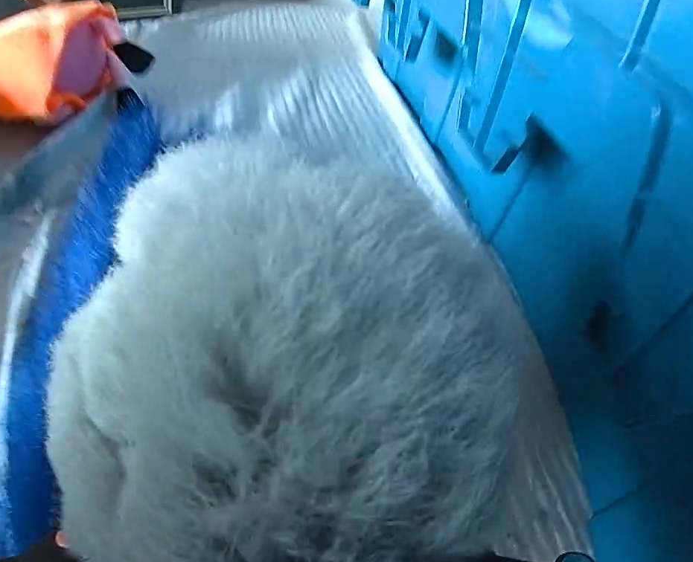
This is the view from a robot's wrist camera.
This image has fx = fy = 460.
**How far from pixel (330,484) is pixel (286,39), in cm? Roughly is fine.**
About 49 centimetres.

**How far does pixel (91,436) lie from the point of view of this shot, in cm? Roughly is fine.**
Close to 7 centimetres.

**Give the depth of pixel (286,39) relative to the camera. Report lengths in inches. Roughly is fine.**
18 inches.

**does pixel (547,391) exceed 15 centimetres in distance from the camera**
yes

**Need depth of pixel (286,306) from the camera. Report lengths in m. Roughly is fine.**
Somewhere near 0.07 metres.

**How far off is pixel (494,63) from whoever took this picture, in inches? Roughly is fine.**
Roughly 7 inches from the viewpoint.

